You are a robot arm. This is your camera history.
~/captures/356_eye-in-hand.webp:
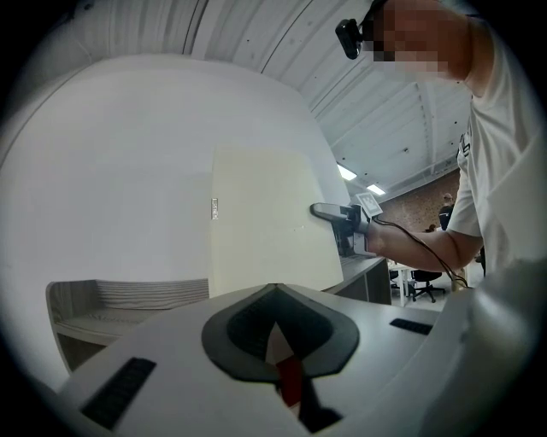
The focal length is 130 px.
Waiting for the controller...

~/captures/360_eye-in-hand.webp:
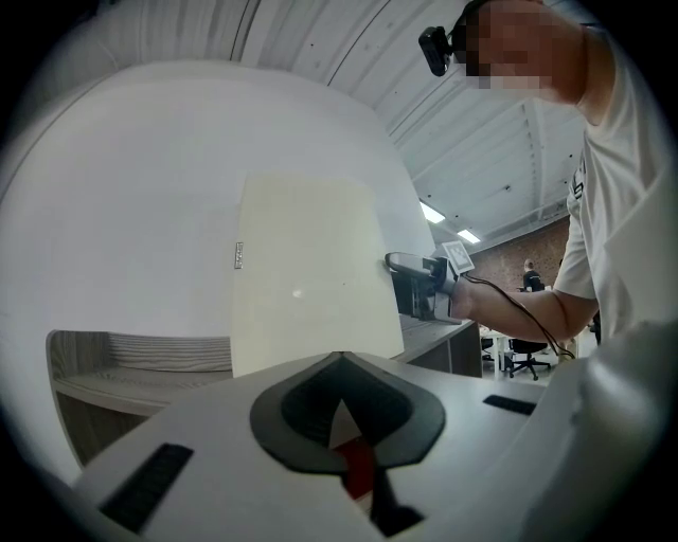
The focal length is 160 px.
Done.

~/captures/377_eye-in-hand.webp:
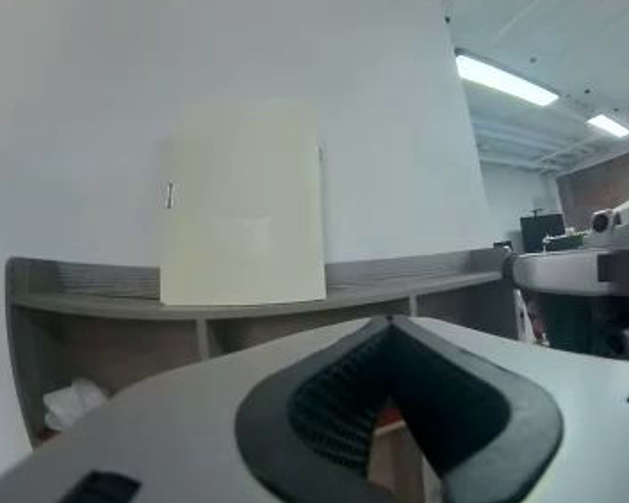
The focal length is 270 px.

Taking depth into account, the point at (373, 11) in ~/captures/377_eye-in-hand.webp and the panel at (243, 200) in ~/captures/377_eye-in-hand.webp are 70.6 centimeters apart.
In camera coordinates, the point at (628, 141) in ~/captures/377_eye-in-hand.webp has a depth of 242.0 centimeters.
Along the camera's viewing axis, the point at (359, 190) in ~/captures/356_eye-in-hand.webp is 376.5 centimeters out.
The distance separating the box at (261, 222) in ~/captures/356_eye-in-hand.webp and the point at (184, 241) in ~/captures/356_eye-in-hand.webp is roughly 18.0 centimeters.
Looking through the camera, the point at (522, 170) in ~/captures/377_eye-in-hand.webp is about 385.3 centimeters away.
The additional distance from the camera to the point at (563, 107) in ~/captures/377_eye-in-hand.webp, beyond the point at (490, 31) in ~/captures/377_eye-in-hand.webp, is 62.3 centimeters.
